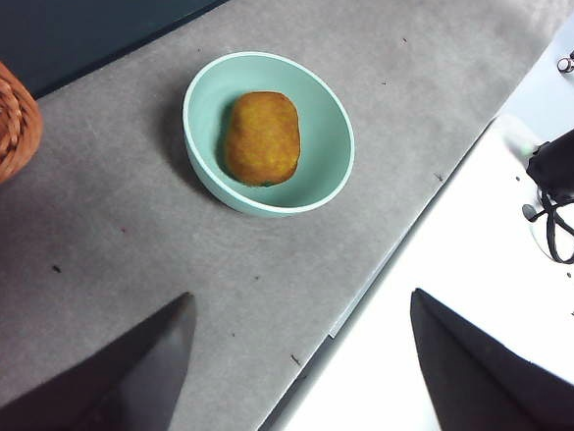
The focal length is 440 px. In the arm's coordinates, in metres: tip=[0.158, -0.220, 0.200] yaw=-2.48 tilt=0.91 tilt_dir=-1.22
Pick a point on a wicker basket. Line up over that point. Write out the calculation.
Wicker basket: pixel (13, 119)
Spot straight below the gripper: (199, 377)
Error right in the image ≈ -0.115 m
Error up in the image ≈ 0.109 m
Image right, in the arm's axes = (cos(yaw), sin(yaw)) = (cos(-2.48), sin(-2.48)) = (-0.789, -0.614)
Image up, in the arm's axes = (-sin(yaw), cos(yaw)) = (0.614, -0.789)
Move = error right × image right + error up × image up = -0.115 × (-0.789, -0.614) + 0.109 × (0.614, -0.789) = (0.158, -0.015) m
Target = tip + move = (0.158, -0.220) + (0.158, -0.015) = (0.316, -0.235) m
Distance to move = √(0.158² + (-0.015)²) = 0.159 m
Lined up already (within 0.02 m)? 0.159 ≥ 0.02, so no
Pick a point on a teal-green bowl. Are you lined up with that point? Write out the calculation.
Teal-green bowl: pixel (234, 75)
Spot straight below the gripper: (199, 377)
Error right in the image ≈ -0.004 m
Error up in the image ≈ 0.197 m
Image right, in the arm's axes = (cos(yaw), sin(yaw)) = (cos(-2.48), sin(-2.48)) = (-0.789, -0.614)
Image up, in the arm's axes = (-sin(yaw), cos(yaw)) = (0.614, -0.789)
Move = error right × image right + error up × image up = -0.004 × (-0.789, -0.614) + 0.197 × (0.614, -0.789) = (0.124, -0.153) m
Target = tip + move = (0.158, -0.220) + (0.124, -0.153) = (0.282, -0.373) m
Distance to move = √(0.124² + (-0.153)²) = 0.197 m
Lined up (within 0.02 m)? 0.197 ≥ 0.02, so no
